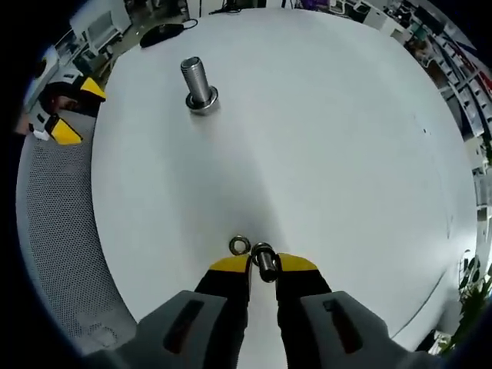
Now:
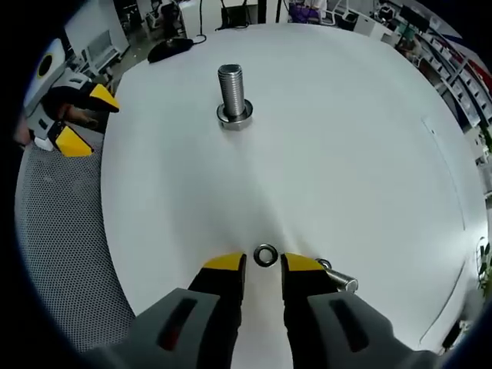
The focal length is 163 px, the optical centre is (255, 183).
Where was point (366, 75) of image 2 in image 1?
[359, 65]
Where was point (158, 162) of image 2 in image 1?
[137, 146]
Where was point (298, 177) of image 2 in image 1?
[255, 164]
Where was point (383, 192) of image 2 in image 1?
[352, 187]
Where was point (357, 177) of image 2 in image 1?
[322, 168]
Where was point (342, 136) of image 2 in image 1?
[313, 125]
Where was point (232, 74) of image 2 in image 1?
[193, 67]
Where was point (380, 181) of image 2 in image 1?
[351, 176]
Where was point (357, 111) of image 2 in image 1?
[338, 100]
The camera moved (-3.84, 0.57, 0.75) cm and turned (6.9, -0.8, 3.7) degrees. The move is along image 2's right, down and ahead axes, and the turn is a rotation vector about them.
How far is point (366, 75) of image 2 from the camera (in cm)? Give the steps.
Match in image 1: (359, 65)
Lens distortion: too large to triangulate
Estimated depth ≈ 22.4 cm
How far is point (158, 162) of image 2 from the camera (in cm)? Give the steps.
Match in image 1: (137, 146)
Lens distortion: too large to triangulate
Estimated depth ≈ 15.4 cm
